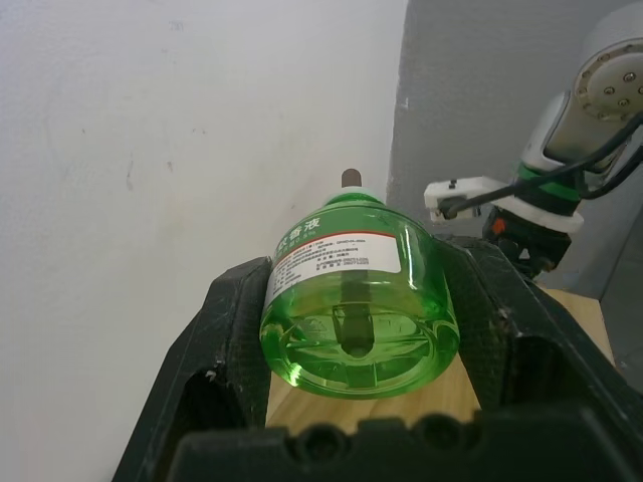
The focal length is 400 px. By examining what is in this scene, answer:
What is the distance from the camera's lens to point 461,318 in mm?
81

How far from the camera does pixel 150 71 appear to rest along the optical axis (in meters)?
0.287

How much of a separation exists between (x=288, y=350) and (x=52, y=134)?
233 mm

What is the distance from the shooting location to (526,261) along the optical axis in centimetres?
30.7

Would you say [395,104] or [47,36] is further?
[395,104]

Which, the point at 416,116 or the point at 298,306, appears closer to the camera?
the point at 298,306

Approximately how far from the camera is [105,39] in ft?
0.827

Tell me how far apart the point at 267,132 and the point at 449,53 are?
1.198 ft

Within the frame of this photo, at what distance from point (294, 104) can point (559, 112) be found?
290mm

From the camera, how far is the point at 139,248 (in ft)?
1.023

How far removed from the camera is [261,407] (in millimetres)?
78

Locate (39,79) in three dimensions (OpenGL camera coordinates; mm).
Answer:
(-160, 92, -223)

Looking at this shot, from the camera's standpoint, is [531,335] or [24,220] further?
[24,220]

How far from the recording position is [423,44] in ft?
2.058

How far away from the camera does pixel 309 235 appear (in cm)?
9.0

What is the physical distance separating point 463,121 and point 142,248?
553 millimetres

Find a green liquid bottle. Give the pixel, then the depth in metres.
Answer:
(357,300), 0.077 metres

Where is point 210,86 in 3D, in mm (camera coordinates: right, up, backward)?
(-96, 136, -345)
